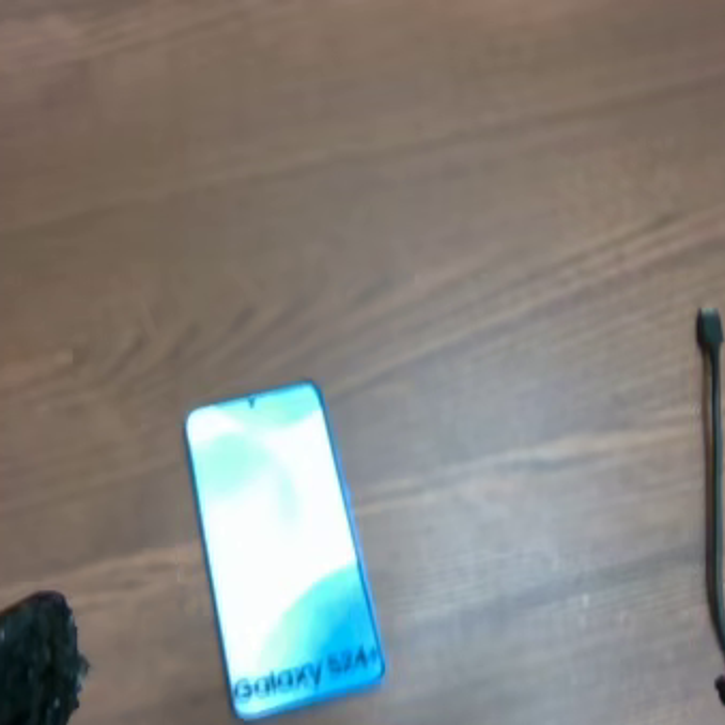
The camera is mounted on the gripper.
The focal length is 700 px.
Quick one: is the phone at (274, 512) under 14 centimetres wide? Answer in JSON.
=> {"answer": true}
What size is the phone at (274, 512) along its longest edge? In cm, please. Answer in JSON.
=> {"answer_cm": 15.7}
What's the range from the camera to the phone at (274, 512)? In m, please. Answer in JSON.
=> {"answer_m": 0.355}
